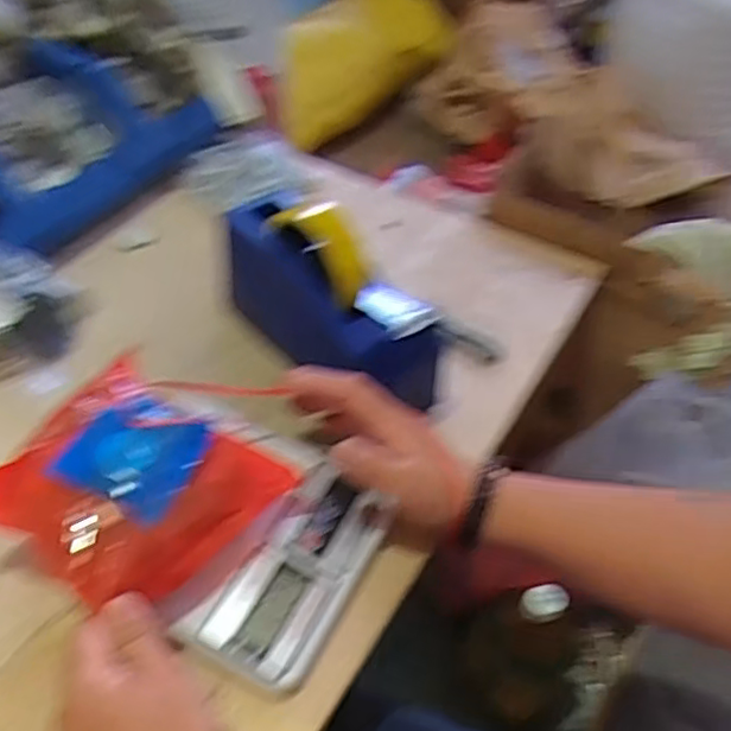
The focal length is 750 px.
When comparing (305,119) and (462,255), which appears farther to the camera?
(305,119)

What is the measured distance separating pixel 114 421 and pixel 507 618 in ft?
1.587

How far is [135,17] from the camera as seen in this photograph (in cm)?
73.8

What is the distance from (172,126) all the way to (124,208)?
0.379ft

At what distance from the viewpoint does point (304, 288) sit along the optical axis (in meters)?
0.554

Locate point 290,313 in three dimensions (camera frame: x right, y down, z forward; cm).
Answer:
(-5.9, -4.0, 58.8)

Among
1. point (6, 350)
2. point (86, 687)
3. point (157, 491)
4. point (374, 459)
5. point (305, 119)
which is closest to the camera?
point (86, 687)

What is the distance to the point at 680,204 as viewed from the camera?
3.949ft

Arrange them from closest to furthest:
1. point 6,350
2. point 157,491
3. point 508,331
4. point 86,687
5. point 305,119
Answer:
point 86,687, point 157,491, point 6,350, point 508,331, point 305,119

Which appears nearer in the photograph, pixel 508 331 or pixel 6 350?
pixel 6 350

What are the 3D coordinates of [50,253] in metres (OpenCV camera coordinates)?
(-0.264, -0.094, 0.623)

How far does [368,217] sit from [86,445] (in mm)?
420

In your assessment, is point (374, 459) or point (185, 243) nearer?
point (374, 459)

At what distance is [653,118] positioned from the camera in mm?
1198

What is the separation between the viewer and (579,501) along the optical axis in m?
0.460

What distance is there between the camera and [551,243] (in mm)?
732

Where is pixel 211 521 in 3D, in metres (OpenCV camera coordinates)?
(-0.089, 0.090, 0.426)

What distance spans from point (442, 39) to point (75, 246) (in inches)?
39.19

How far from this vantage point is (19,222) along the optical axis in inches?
24.78

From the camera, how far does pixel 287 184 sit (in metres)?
0.779

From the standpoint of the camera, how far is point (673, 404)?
679mm

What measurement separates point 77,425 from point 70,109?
402 mm

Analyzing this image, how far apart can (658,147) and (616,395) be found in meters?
0.576
